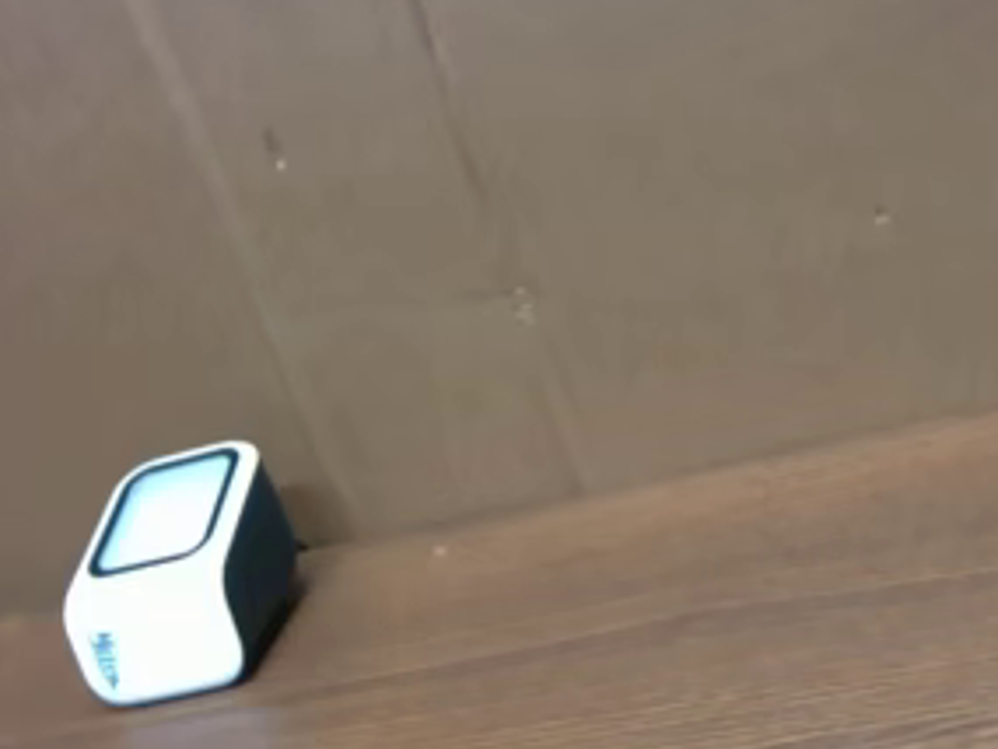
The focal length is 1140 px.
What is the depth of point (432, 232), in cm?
60.6
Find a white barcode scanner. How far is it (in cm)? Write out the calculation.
Location: (180, 593)
Opposite edges: (63, 604), (294, 546)
Apparent size = sqrt((294 - 63)^2 + (604 - 546)^2) = 238 px
Actual size: about 11.9 cm
Depth = focal length * actual size / apparent size = 1140 * 11.9 / 238 = 57.0 cm
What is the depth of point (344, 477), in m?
0.684
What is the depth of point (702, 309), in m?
0.605
